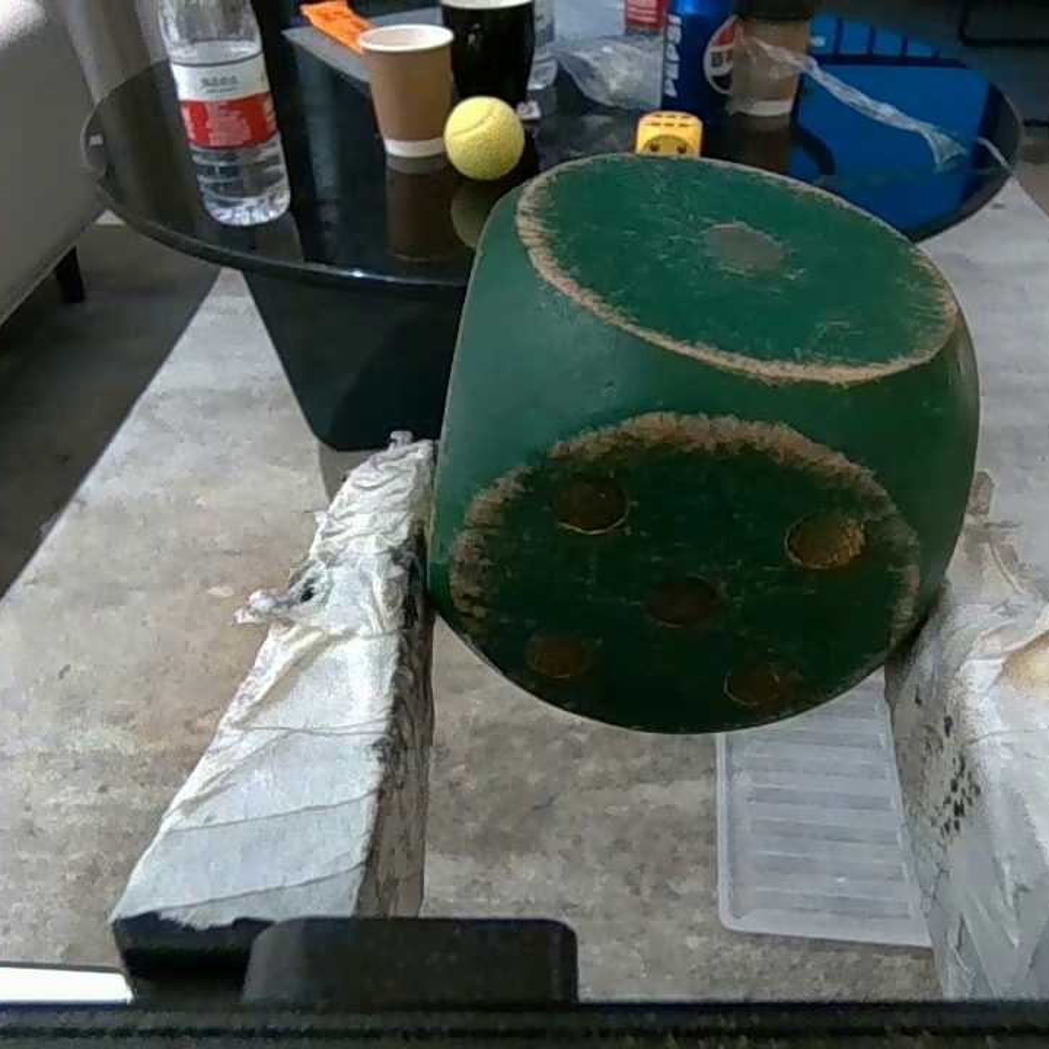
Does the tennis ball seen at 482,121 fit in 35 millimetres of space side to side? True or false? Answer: False
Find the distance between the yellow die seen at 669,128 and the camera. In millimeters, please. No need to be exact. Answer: The yellow die seen at 669,128 has a depth from the camera of 749 millimetres.
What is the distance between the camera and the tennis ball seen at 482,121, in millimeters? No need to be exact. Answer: The depth of the tennis ball seen at 482,121 is 747 millimetres.
